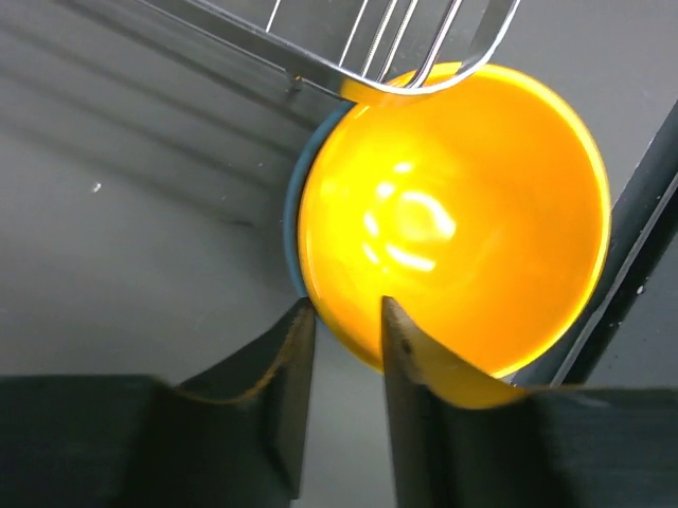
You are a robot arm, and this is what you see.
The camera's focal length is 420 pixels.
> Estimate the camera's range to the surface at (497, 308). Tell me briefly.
Somewhere near 16.7 cm.
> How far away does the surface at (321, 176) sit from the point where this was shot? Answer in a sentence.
I'd say 12.8 cm.
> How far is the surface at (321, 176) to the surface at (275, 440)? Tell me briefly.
roughly 8.1 cm
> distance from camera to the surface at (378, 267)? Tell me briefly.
Depth: 17.6 cm.
